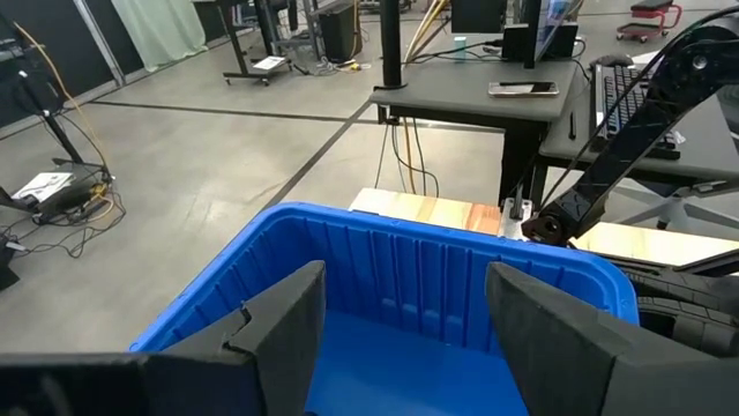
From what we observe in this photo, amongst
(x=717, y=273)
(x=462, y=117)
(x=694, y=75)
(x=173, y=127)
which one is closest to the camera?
(x=694, y=75)

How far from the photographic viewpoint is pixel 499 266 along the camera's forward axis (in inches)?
3.96

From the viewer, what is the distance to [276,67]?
4094mm

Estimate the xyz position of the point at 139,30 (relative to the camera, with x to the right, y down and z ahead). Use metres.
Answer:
(-2.804, -2.167, 4.437)

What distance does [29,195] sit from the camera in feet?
8.263

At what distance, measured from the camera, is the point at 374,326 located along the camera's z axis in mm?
546

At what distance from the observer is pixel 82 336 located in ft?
5.632

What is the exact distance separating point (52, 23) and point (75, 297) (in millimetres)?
3521

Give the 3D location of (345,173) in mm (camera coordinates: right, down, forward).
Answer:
(-182, -252, 2519)

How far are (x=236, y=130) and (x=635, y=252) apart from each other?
3231mm

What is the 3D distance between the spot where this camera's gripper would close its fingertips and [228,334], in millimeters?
58

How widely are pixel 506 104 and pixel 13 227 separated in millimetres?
3189

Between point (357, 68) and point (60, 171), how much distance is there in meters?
2.869

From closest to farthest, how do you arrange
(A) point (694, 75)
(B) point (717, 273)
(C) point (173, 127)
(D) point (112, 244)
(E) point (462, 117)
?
1. (A) point (694, 75)
2. (B) point (717, 273)
3. (E) point (462, 117)
4. (D) point (112, 244)
5. (C) point (173, 127)

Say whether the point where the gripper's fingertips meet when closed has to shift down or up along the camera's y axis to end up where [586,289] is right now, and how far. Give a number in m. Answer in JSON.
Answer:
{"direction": "down", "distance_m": 0.058}

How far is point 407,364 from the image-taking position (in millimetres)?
493

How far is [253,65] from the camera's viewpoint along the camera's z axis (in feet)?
13.797

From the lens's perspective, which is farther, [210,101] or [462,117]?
[210,101]

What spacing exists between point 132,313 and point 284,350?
2126mm

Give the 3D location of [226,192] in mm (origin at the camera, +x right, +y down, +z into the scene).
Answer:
(-990, -129, 2532)

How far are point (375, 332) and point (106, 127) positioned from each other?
4196 millimetres

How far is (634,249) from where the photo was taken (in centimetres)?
60.2

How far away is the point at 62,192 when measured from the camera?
2521mm

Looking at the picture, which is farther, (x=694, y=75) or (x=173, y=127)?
(x=173, y=127)

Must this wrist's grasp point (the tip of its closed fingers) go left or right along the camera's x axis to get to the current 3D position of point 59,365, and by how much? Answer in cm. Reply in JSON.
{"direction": "left", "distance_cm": 3.9}

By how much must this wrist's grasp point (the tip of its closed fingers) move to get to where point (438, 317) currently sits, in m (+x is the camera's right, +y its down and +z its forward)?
(0.076, 0.120, 0.383)

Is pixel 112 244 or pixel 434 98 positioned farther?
pixel 112 244
